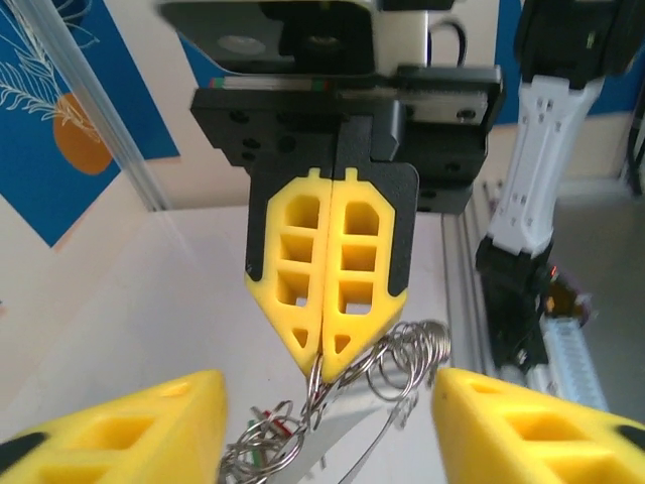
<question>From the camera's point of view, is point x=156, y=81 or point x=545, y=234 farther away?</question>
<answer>point x=156, y=81</answer>
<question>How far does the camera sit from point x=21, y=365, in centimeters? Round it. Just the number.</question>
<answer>67</answer>
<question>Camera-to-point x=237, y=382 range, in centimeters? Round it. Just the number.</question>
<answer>59</answer>
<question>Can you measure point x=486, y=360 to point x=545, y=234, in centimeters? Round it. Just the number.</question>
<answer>19</answer>
